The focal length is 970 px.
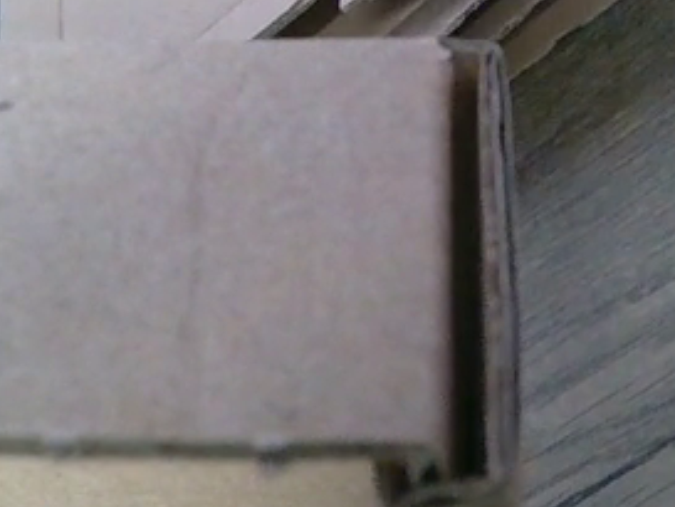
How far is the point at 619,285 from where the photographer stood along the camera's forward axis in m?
0.214

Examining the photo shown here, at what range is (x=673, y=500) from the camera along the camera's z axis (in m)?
0.191

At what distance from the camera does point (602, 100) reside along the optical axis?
23.1 cm

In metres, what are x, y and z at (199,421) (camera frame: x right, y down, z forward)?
(-0.007, 0.008, 0.048)

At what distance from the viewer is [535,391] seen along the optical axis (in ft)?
0.720

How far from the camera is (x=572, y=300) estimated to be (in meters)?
0.220

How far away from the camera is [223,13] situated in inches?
11.30

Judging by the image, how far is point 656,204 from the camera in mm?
213

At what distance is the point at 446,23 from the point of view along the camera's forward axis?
221mm

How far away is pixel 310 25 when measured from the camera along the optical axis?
0.861ft
